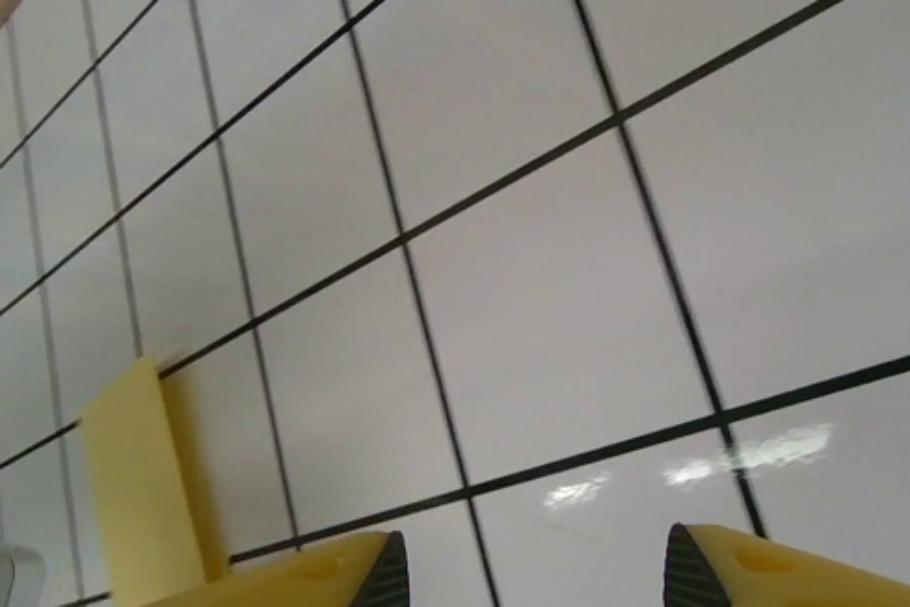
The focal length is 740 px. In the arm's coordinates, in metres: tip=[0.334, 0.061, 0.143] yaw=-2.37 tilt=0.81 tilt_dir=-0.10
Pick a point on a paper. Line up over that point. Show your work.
Paper: pixel (140, 483)
Spot straight below the gripper: (808, 463)
Offset right in the image ~ -0.341 m
Offset up in the image ~ -0.025 m
Image right, in the arm's axes = (cos(yaw), sin(yaw)) = (cos(-2.37), sin(-2.37)) = (-0.717, -0.697)
Image up, in the arm's axes = (-sin(yaw), cos(yaw)) = (0.697, -0.717)
Move = offset right * image right + offset up * image up = -0.341 * (-0.717, -0.697) + (-0.025) * (0.697, -0.717) = (0.227, 0.256) m
New position = tip + move = (0.334, 0.061) + (0.227, 0.256) = (0.561, 0.317) m
Distance to move = sqrt(0.227**2 + 0.256**2) = 0.342 m
Already lined up (within 0.02 m)? 0.342 >= 0.02, so no
